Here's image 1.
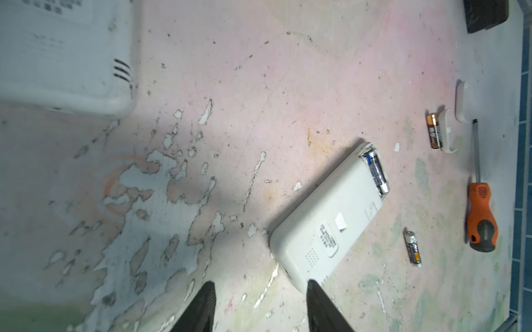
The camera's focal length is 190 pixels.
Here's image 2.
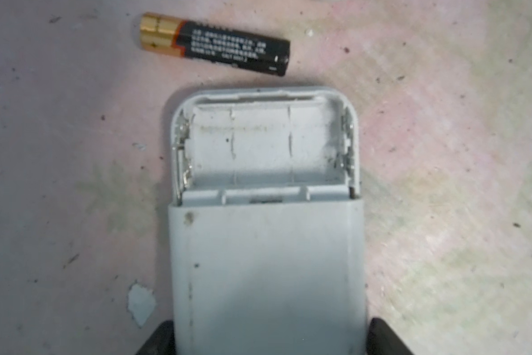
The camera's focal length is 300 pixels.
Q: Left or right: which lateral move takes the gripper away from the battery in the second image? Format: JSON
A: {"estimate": "right"}
